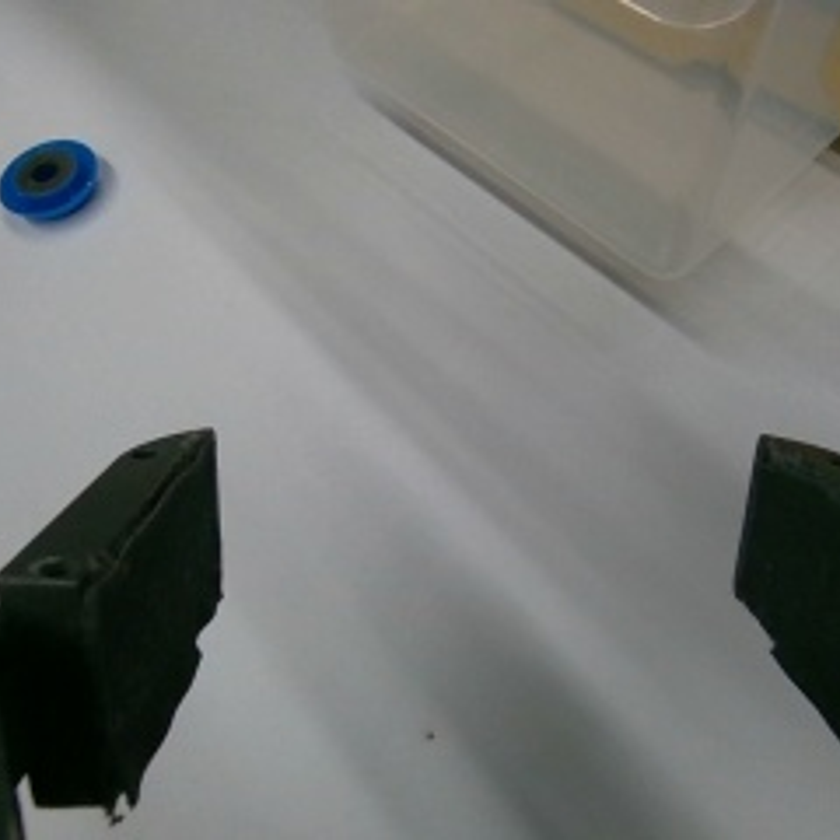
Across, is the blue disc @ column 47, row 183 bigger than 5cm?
nope
